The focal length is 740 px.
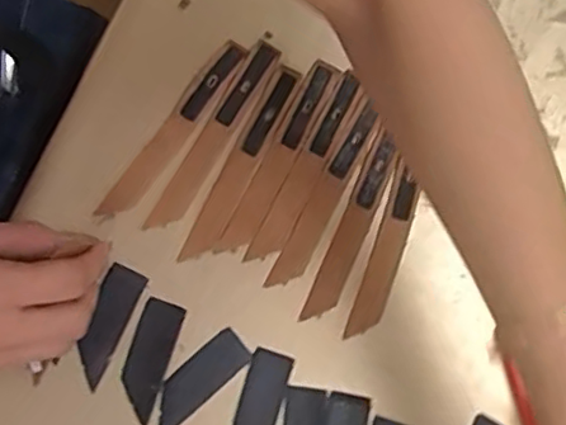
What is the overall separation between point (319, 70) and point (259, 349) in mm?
166

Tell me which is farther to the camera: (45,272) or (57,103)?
(57,103)

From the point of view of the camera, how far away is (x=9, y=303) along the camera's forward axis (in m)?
0.340

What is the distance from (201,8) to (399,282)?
20.0 cm

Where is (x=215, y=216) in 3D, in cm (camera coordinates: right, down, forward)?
(-3.9, 0.2, 42.0)

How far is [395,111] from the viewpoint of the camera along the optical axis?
30.7 cm

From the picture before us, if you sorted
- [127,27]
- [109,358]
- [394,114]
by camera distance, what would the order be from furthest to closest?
[127,27] > [109,358] > [394,114]

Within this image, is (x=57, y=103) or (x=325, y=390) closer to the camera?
(x=325, y=390)

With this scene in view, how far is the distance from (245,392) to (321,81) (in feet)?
0.601

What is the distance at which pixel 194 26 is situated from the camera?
17.48 inches

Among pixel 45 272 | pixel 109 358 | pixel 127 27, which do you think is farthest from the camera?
pixel 127 27

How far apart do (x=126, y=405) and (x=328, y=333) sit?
0.117 metres

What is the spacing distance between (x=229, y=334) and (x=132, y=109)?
154mm

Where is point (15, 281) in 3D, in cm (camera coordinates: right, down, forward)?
(-12.4, 3.2, 34.1)

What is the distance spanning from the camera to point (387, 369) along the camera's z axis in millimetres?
413

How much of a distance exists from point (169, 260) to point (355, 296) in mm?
107

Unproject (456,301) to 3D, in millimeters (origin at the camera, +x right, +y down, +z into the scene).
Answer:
(98, 50, 422)

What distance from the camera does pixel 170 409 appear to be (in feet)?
1.310

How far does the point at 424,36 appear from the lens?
28.2cm

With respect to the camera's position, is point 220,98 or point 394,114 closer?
point 394,114

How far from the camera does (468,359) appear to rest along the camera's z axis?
1.369ft

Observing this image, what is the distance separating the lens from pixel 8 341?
0.344m

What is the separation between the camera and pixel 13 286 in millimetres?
340
